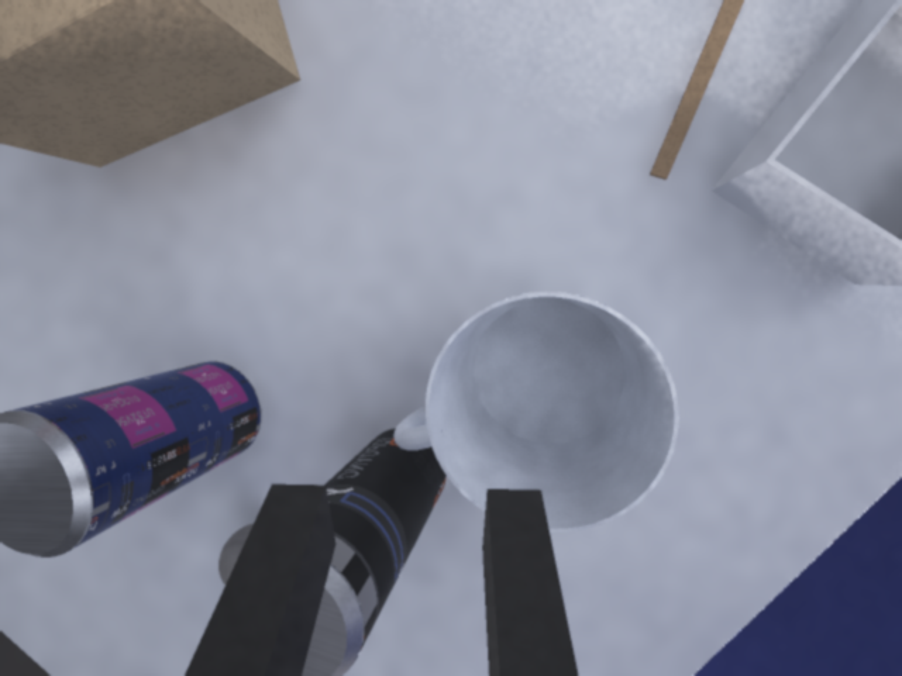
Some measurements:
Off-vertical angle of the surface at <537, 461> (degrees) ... 6 degrees
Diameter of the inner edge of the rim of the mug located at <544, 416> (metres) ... 0.093 meters
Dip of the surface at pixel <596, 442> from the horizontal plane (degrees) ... 83 degrees
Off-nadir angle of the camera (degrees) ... 15 degrees
